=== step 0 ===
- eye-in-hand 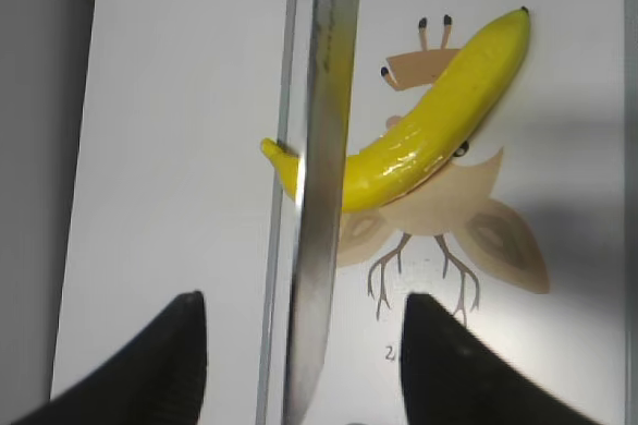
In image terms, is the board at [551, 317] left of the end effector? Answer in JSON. {"value": false}
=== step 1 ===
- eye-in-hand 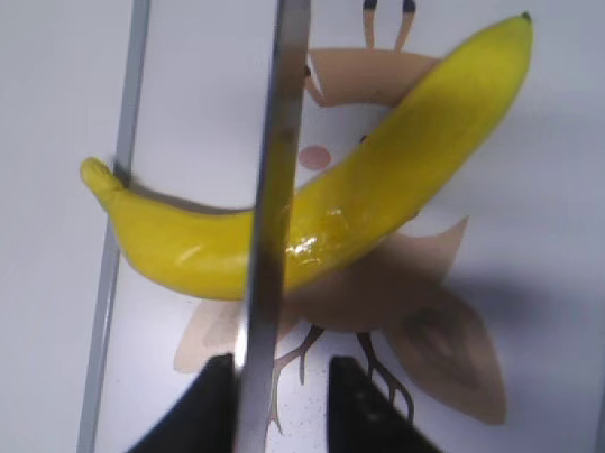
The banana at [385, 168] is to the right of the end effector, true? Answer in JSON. {"value": true}
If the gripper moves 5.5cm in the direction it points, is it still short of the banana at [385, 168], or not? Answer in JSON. {"value": true}
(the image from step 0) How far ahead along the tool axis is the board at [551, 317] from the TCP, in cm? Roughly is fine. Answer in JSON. {"value_cm": 15}
